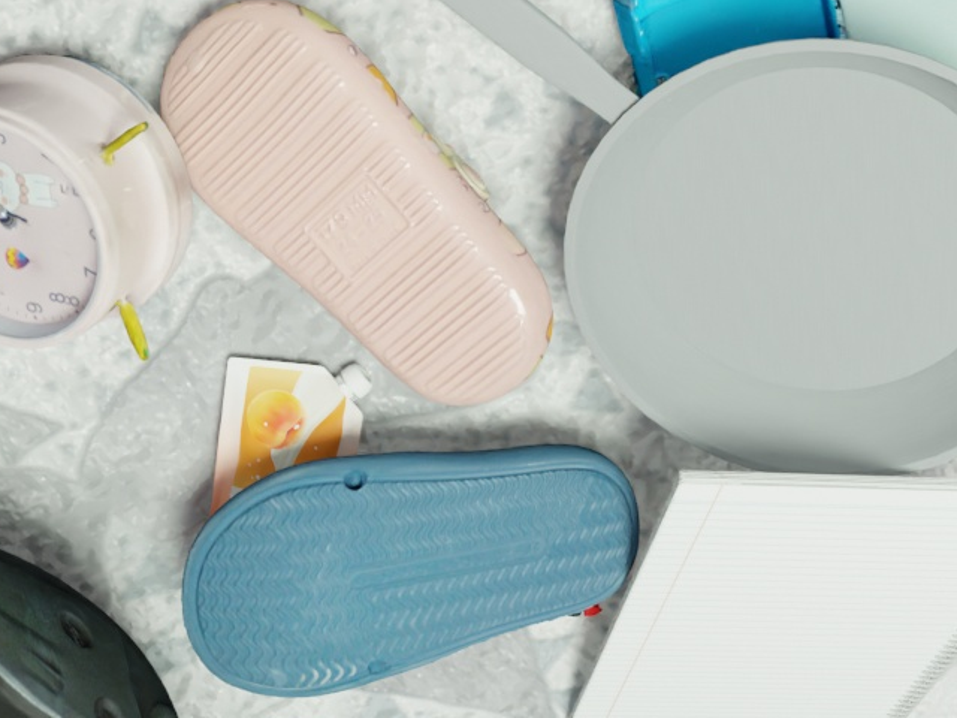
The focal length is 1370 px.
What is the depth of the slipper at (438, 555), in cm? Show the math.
Edges: (181, 610), (637, 503)
True size parallel to the image plane ~ 21.5 cm
Size in pixels = sqrt((637 - 181)**2 + (610 - 503)**2) = 468 px
Distance = focal length * true size / size in pixels = 1370 * 21.5 / 468 = 62.9 cm
